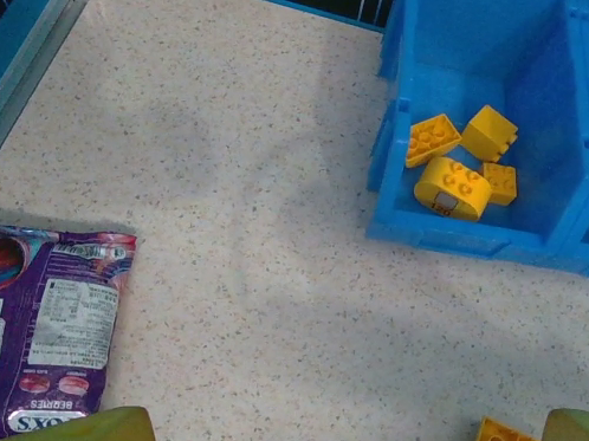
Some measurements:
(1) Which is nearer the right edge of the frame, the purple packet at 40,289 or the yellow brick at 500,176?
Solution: the yellow brick
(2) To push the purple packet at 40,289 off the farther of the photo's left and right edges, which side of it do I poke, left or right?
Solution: left
